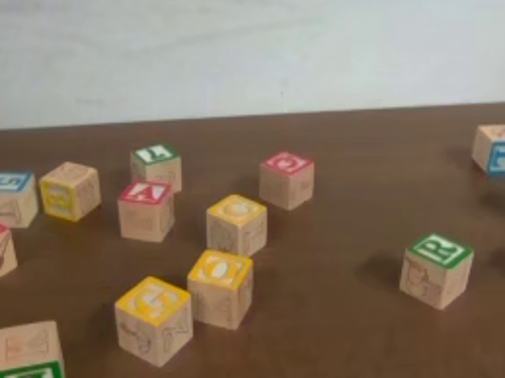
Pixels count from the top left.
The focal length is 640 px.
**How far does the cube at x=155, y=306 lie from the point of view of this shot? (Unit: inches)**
13.2in

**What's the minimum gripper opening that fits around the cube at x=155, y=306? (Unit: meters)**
0.045m

